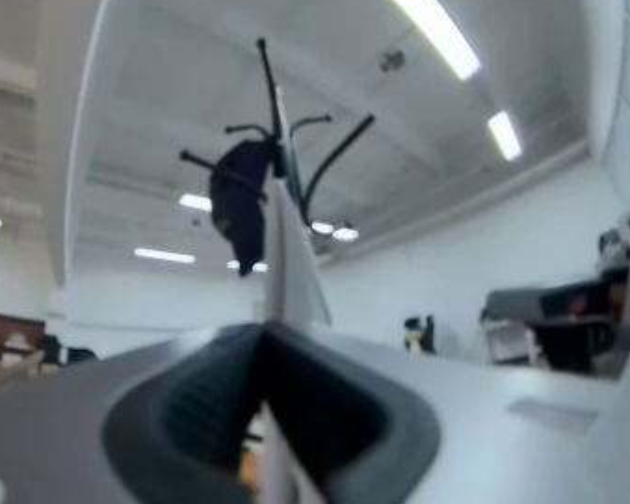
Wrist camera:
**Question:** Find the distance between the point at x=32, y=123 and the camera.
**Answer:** 6.8 feet

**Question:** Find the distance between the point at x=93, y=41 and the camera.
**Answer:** 2.0 feet

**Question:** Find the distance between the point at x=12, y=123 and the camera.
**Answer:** 6.3 feet

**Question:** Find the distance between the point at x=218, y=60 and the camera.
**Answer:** 7.3 feet

